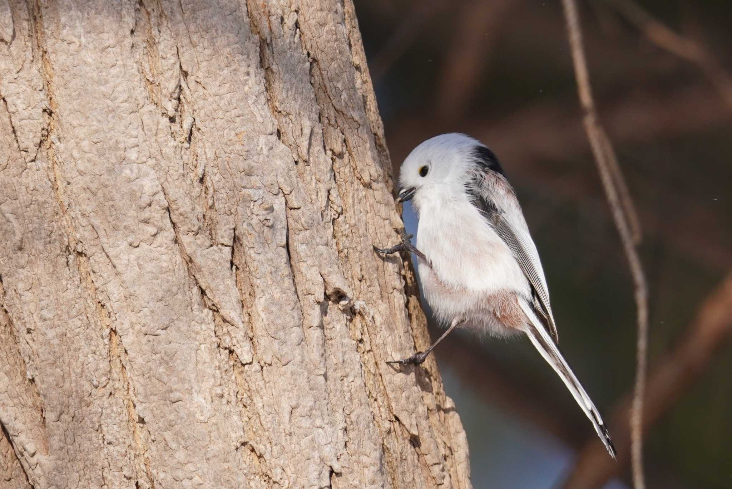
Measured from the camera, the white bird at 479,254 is 33.5 centimeters away.
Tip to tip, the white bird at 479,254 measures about 13.0 centimeters.
